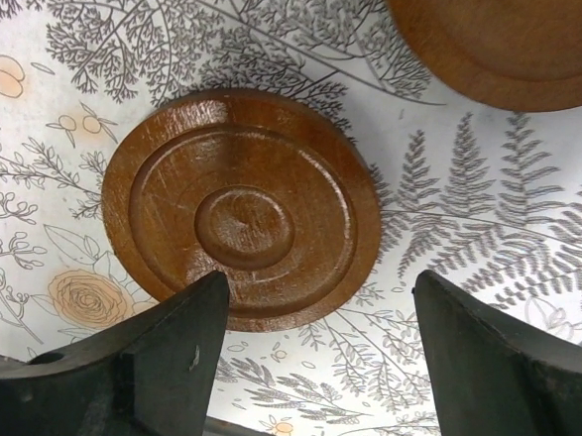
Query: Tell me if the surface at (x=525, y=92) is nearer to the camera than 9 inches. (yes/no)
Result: Yes.
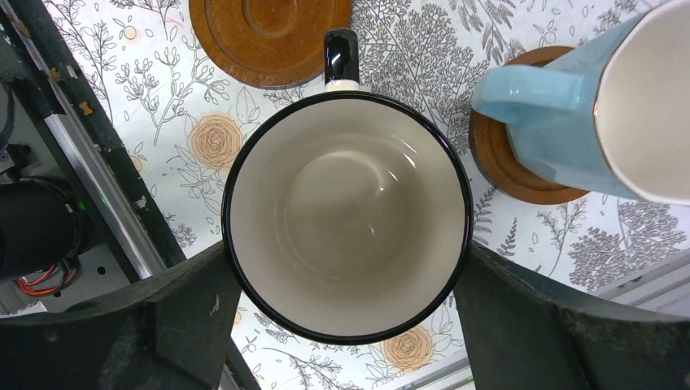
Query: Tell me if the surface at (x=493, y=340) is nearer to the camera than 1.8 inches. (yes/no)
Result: No.
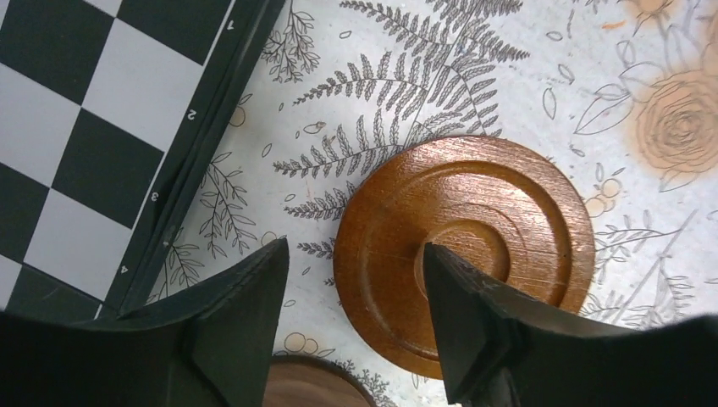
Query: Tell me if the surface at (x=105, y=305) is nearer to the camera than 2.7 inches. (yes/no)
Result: No.
